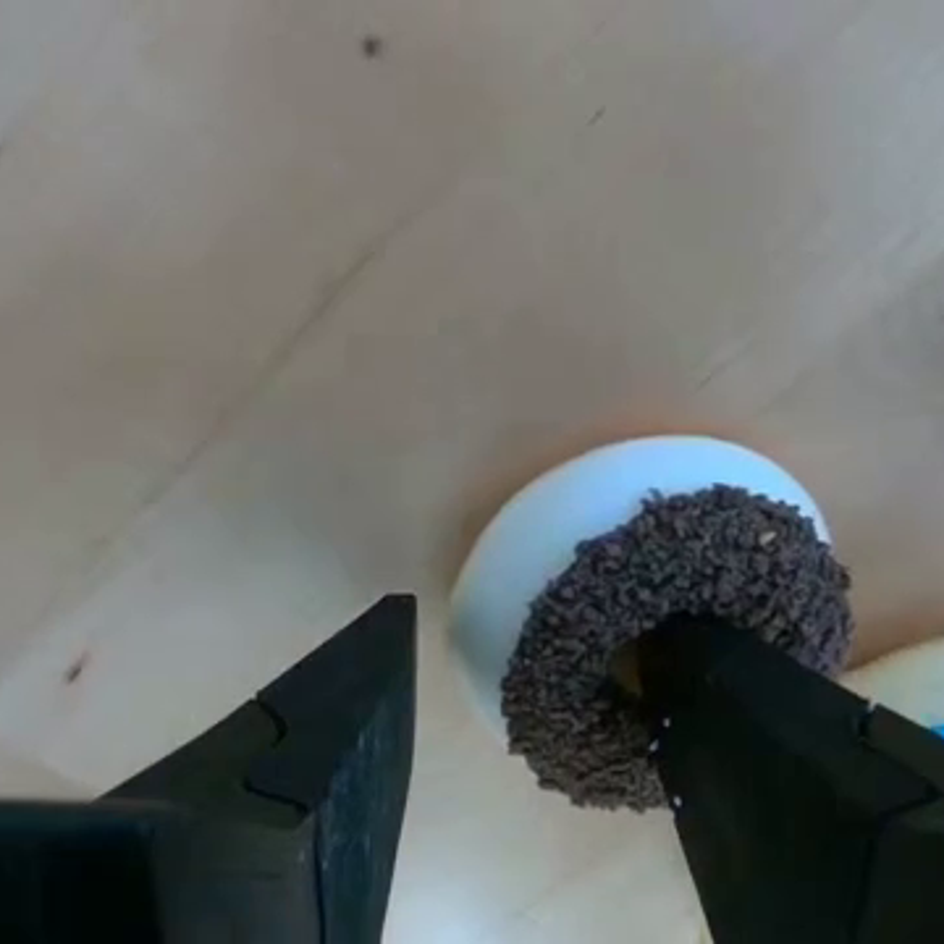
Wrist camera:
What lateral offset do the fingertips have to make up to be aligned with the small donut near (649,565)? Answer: right 1.5cm
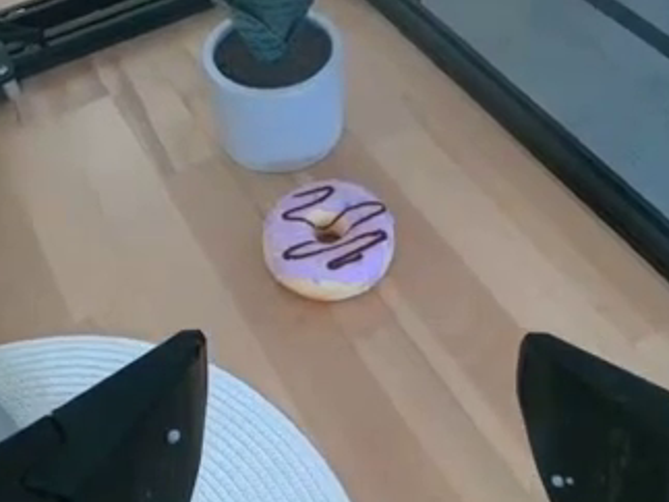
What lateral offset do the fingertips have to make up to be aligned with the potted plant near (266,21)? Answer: left 3.1cm
